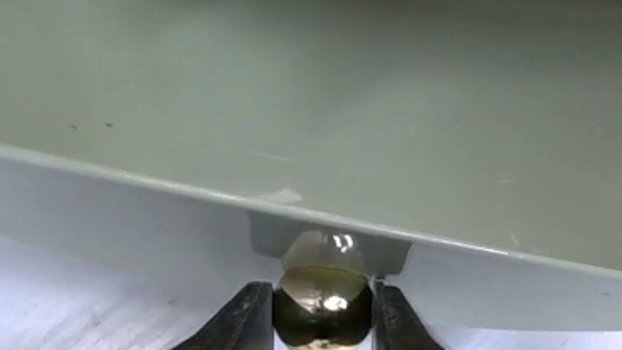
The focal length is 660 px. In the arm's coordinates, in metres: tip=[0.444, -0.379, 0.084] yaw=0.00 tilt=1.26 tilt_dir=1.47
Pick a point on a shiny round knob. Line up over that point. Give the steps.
Shiny round knob: at (320, 303)
Going straight down, the gripper lands at: (323, 301)
Error right in the picture ≈ -0.003 m
Error up in the picture ≈ -0.003 m
Picture right, in the arm's axes = (cos(yaw), sin(yaw)) = (cos(0.00), sin(0.00)) = (1.000, 0.000)
Picture up, in the arm's axes = (-sin(yaw), cos(yaw)) = (0.000, 1.000)
Move = error right × picture right + error up × picture up = -0.003 × (1.000, 0.000) + (-0.003) × (0.000, 1.000) = (-0.003, -0.003) m
Goal = tip + move = (0.444, -0.379) + (-0.003, -0.003) = (0.441, -0.382) m
Length of the move = √((-0.003)² + (-0.003)²) = 0.004 m
Lined up before moving (within 0.02 m)? 0.004 < 0.02, so yes
